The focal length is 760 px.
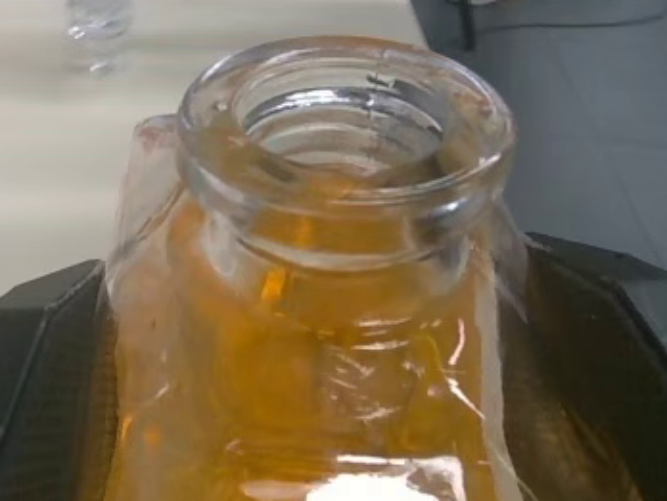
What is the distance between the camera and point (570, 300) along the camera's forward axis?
0.274 ft

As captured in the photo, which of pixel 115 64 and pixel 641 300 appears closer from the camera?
pixel 641 300

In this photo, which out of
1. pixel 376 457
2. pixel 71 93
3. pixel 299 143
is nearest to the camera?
pixel 376 457

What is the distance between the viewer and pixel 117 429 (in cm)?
7.7

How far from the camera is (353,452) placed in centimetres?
7.4

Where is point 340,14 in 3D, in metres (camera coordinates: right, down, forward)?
(0.003, -0.126, 0.397)

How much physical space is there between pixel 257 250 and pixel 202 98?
0.072 ft

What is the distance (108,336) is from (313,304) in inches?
0.94

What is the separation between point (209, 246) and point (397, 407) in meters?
0.027

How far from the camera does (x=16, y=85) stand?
31.5cm

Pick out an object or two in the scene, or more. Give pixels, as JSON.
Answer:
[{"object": "small clear stopper", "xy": [96, 20]}]

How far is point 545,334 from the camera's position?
3.44 inches

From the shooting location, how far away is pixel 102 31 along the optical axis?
0.330 m

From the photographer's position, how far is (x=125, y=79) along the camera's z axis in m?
0.327

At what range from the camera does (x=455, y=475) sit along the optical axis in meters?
0.073

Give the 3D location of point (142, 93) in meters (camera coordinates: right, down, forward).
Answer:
(-0.084, -0.069, 0.320)

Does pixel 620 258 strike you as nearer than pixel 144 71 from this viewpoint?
Yes
